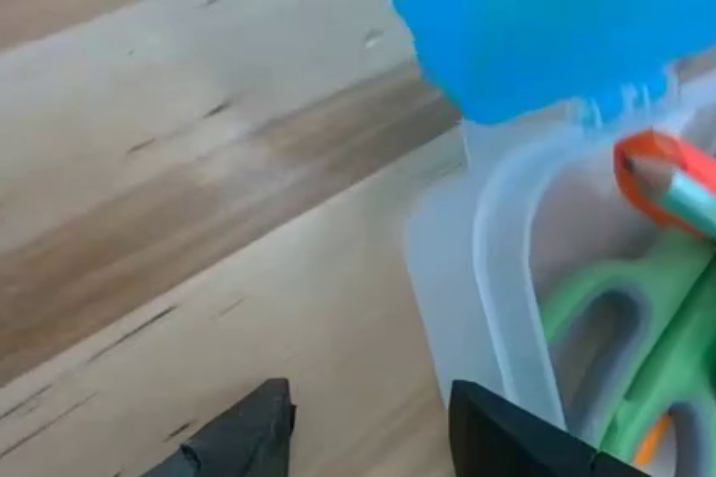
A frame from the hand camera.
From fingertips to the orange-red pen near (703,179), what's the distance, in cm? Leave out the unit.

8.9

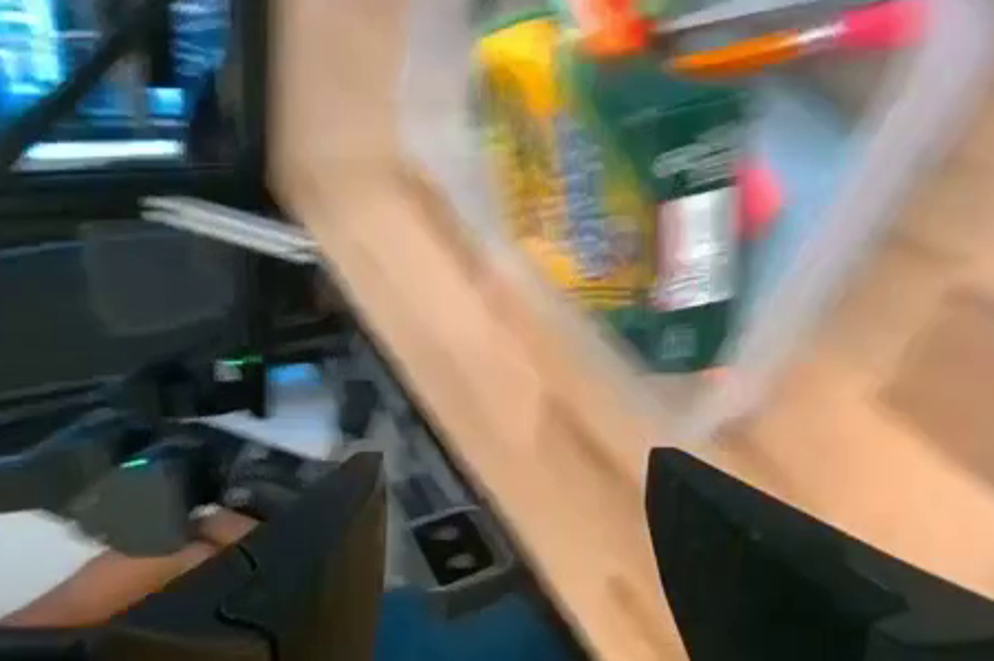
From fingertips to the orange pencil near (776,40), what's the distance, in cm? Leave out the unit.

15.5

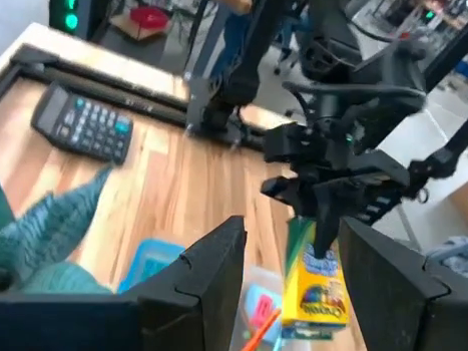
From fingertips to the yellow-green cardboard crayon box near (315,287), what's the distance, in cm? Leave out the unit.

26.4

